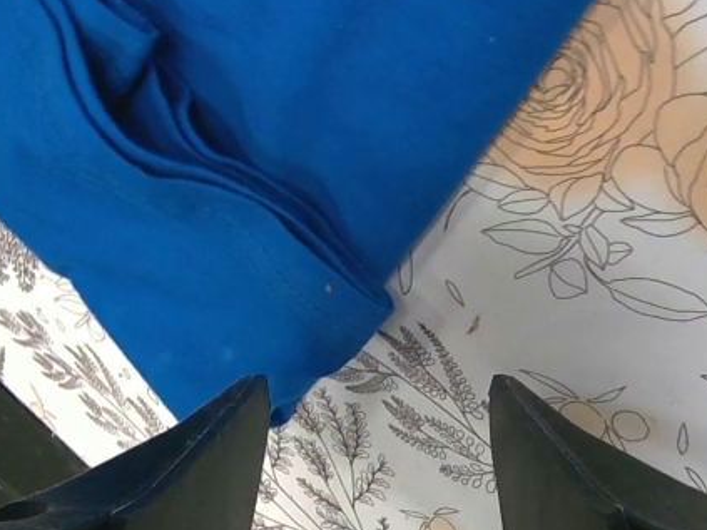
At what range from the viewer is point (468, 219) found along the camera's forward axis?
149 mm

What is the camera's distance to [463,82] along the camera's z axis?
133 millimetres

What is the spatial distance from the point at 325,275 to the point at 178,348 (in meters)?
0.058

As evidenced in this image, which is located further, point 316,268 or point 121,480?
point 316,268

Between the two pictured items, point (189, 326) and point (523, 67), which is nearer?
point (523, 67)

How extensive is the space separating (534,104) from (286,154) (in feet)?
0.191

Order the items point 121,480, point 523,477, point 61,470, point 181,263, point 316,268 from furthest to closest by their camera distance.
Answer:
point 61,470 → point 181,263 → point 316,268 → point 523,477 → point 121,480

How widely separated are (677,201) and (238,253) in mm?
100

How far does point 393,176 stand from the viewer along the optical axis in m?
0.148

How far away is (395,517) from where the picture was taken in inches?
7.65

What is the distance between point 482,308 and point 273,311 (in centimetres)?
5.2

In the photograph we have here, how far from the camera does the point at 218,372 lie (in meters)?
0.180

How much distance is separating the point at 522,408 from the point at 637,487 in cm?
3.6

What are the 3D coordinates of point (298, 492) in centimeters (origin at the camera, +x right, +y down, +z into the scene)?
(-1.8, 7.5, 21.4)

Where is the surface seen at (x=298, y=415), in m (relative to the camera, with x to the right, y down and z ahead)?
(-0.017, 0.046, 0.201)

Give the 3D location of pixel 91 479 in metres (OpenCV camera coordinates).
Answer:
(-0.035, 0.029, 0.088)

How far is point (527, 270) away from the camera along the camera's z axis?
0.478 feet

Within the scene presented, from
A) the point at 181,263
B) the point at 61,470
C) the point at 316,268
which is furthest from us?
the point at 61,470

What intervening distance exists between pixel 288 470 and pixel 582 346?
4.37 inches

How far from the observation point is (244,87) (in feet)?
0.519

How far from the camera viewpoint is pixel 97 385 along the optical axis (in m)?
0.253

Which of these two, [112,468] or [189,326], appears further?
[189,326]

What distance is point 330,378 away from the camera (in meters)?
0.189
